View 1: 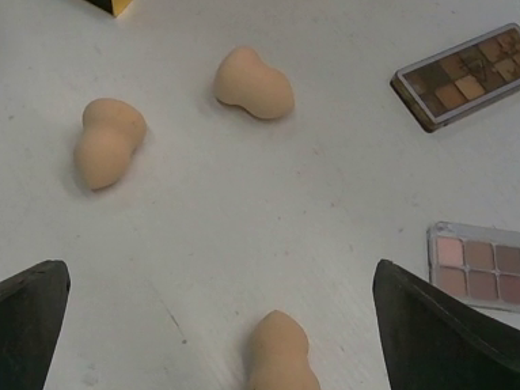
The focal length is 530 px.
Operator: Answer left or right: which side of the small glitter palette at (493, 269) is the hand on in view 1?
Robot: left
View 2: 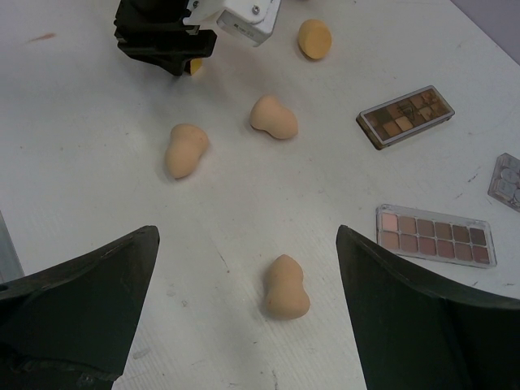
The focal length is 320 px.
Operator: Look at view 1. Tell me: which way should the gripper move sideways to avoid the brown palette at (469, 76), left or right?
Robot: left
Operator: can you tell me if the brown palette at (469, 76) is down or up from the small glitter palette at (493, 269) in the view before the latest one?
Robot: up
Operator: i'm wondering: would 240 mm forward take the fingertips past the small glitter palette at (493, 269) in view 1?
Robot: yep
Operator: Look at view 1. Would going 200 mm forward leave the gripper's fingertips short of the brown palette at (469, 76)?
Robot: yep
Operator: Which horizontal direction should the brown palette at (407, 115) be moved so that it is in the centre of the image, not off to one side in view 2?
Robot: left
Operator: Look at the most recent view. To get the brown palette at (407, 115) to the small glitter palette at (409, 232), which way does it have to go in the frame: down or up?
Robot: down
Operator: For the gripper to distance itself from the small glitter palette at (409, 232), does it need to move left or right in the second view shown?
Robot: left
